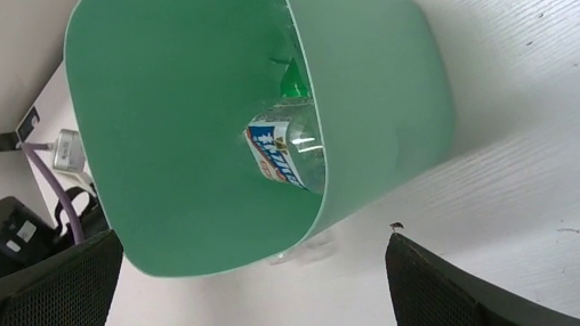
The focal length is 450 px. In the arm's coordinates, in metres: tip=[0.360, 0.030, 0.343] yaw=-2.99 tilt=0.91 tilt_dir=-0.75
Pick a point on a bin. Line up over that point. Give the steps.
Bin: at (192, 81)
Spot straight below the gripper: (492, 148)
Error right in the image ~ -0.222 m
Error up in the image ~ 0.056 m
Image right, in the arm's axes = (cos(yaw), sin(yaw)) = (cos(-2.99), sin(-2.99)) = (-0.989, -0.151)
Image up, in the arm's axes = (-sin(yaw), cos(yaw)) = (0.151, -0.989)
Move = error right * image right + error up * image up = -0.222 * (-0.989, -0.151) + 0.056 * (0.151, -0.989) = (0.228, -0.022) m
New position = tip + move = (0.360, 0.030) + (0.228, -0.022) = (0.588, 0.008) m
Length of the move = sqrt(0.228**2 + (-0.022)**2) = 0.229 m
Lined up before the move (within 0.02 m)? 0.229 >= 0.02, so no
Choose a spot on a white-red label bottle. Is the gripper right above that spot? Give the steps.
White-red label bottle: at (282, 152)
Spot straight below the gripper: (492, 148)
Error right in the image ~ -0.111 m
Error up in the image ~ 0.003 m
Image right, in the arm's axes = (cos(yaw), sin(yaw)) = (cos(-2.99), sin(-2.99)) = (-0.989, -0.151)
Image up, in the arm's axes = (-sin(yaw), cos(yaw)) = (0.151, -0.989)
Move = error right * image right + error up * image up = -0.111 * (-0.989, -0.151) + 0.003 * (0.151, -0.989) = (0.110, 0.014) m
New position = tip + move = (0.360, 0.030) + (0.110, 0.014) = (0.470, 0.044) m
Length of the move = sqrt(0.110**2 + 0.014**2) = 0.111 m
Lined up (within 0.02 m)? 0.111 >= 0.02, so no
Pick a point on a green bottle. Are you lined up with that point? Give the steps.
Green bottle: at (293, 81)
Spot straight below the gripper: (492, 148)
Error right in the image ~ -0.196 m
Error up in the image ~ 0.058 m
Image right, in the arm's axes = (cos(yaw), sin(yaw)) = (cos(-2.99), sin(-2.99)) = (-0.989, -0.151)
Image up, in the arm's axes = (-sin(yaw), cos(yaw)) = (0.151, -0.989)
Move = error right * image right + error up * image up = -0.196 * (-0.989, -0.151) + 0.058 * (0.151, -0.989) = (0.203, -0.028) m
New position = tip + move = (0.360, 0.030) + (0.203, -0.028) = (0.563, 0.002) m
Length of the move = sqrt(0.203**2 + (-0.028)**2) = 0.205 m
Lined up (within 0.02 m)? 0.205 >= 0.02, so no
